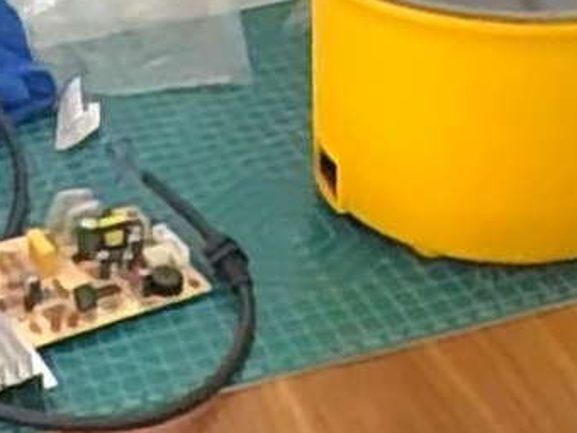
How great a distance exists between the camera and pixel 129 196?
0.593 metres

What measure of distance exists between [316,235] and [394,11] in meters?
0.120

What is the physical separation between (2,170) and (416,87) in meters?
0.223

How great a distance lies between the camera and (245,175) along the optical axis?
24.60 inches

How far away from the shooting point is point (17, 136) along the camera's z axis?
648 millimetres

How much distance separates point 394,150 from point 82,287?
14.2 centimetres

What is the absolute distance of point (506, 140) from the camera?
0.516 m

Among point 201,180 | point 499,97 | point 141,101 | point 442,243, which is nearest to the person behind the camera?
point 499,97

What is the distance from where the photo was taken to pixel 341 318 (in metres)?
0.541

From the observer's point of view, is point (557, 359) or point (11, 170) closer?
point (557, 359)

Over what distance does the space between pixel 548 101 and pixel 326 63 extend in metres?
0.097

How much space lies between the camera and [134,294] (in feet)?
1.754

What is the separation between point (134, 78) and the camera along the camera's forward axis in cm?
70.0

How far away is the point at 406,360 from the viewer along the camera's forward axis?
0.530 metres

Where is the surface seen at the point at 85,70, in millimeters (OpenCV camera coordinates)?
(-111, -81, 703)

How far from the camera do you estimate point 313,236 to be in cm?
58.5

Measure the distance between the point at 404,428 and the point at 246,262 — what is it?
0.314 ft

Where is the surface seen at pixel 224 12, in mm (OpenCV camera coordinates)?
(-36, -115, 730)

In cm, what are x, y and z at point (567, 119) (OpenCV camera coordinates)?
(10.2, -3.6, 50.6)

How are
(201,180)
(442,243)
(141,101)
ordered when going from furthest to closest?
(141,101)
(201,180)
(442,243)

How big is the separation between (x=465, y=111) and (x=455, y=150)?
0.066 ft

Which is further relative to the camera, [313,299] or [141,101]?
[141,101]

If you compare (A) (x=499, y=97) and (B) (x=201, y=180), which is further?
(B) (x=201, y=180)
